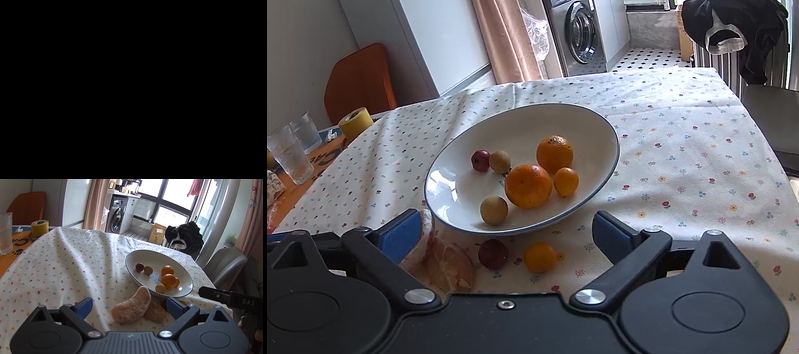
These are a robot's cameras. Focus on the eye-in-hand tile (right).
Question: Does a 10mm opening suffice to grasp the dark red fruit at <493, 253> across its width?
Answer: no

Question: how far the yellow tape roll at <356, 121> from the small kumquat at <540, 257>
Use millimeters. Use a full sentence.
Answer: Taking depth into account, the yellow tape roll at <356, 121> and the small kumquat at <540, 257> are 563mm apart.

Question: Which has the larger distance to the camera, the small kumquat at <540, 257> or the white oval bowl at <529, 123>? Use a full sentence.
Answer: In this photo, of the small kumquat at <540, 257> and the white oval bowl at <529, 123>, the more distant one is the white oval bowl.

